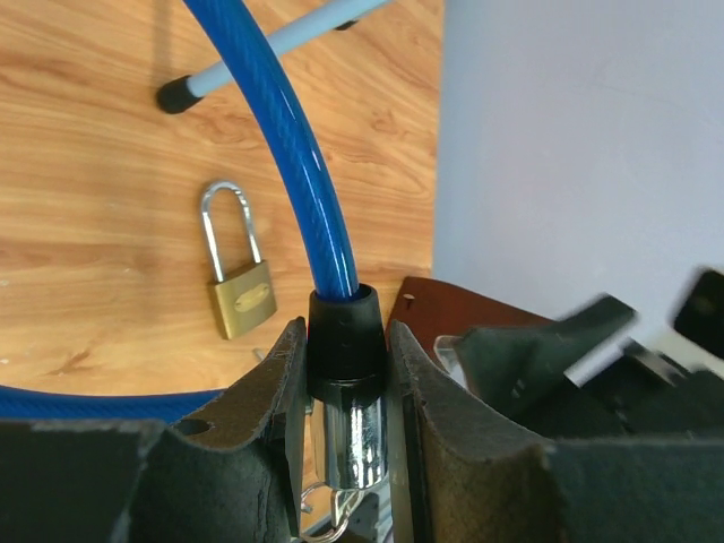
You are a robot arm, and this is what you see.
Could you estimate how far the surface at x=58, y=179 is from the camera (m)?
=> Approximately 0.265 meters.
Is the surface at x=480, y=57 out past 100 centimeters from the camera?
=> No
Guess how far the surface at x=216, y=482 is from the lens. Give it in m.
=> The surface at x=216, y=482 sits about 0.047 meters away.
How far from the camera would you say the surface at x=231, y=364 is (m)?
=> About 0.382 meters from the camera.
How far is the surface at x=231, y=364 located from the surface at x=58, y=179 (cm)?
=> Estimated: 18.2 centimeters.
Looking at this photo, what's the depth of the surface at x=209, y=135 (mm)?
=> About 353 millimeters.
